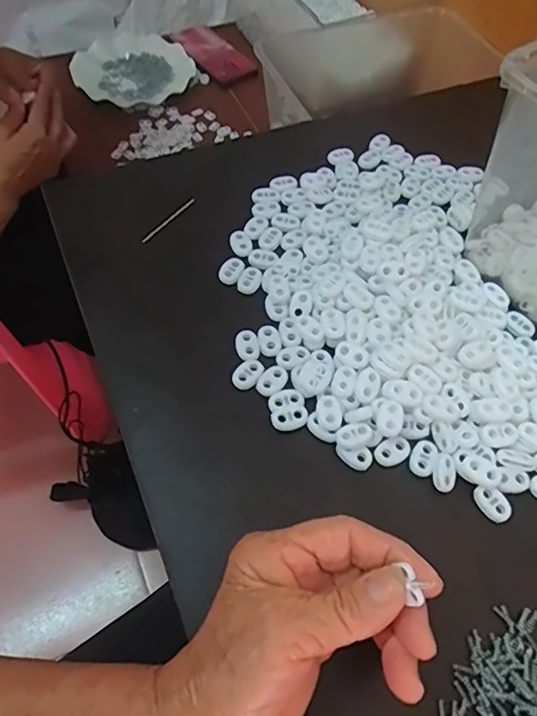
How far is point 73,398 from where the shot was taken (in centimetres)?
97.6

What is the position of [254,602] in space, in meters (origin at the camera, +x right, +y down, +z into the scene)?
(-0.006, 0.100, 0.216)

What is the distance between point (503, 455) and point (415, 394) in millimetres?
63

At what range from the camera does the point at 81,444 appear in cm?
99.3

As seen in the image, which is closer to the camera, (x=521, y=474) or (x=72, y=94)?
(x=521, y=474)

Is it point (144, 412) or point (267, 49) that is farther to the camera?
point (267, 49)

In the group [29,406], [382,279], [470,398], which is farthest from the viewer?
[29,406]

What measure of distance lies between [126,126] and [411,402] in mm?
676

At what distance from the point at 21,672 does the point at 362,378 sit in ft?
0.776

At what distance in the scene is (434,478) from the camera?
0.309 m

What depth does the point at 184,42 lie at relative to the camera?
913mm

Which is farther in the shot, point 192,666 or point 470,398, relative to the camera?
point 470,398

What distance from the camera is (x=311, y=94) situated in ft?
2.615

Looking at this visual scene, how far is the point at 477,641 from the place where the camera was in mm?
270

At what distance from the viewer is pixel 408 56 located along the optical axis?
799 millimetres

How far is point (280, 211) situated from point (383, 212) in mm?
80

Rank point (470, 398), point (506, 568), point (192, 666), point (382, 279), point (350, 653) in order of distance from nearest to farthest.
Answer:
point (192, 666) → point (350, 653) → point (506, 568) → point (470, 398) → point (382, 279)

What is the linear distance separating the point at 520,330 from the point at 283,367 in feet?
0.551

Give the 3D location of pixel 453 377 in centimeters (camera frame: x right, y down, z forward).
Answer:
(11.6, 1.2, 33.1)

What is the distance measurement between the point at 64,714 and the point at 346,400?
211mm

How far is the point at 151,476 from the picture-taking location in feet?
1.029

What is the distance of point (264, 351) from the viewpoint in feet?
1.142

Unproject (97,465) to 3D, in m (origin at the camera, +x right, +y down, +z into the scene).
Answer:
(-0.338, 0.211, 1.040)
